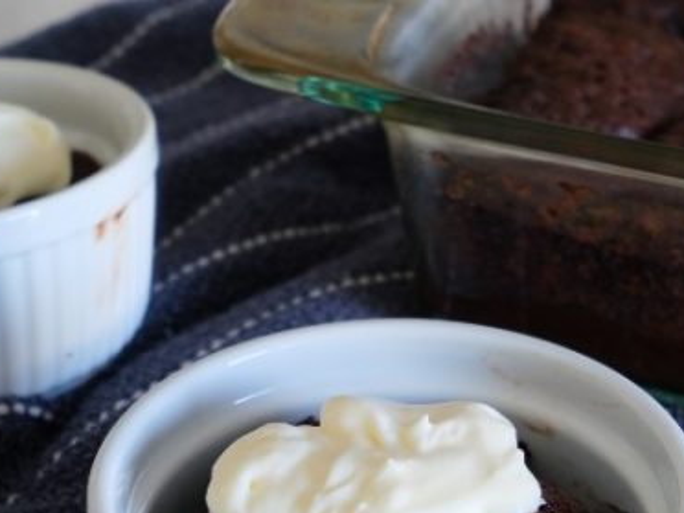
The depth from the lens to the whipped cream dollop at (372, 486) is 40 centimeters.
